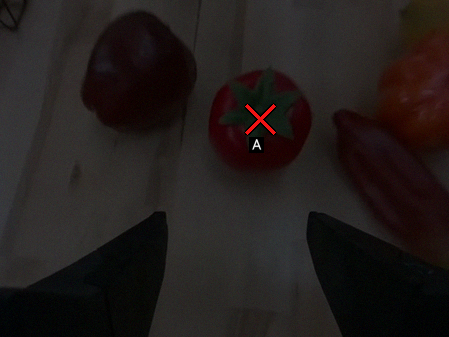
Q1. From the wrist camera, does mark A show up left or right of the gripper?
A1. That's right.

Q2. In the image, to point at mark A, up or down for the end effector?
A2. Move the hand up.

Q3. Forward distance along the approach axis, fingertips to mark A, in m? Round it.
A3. 0.08 m along the approach axis.

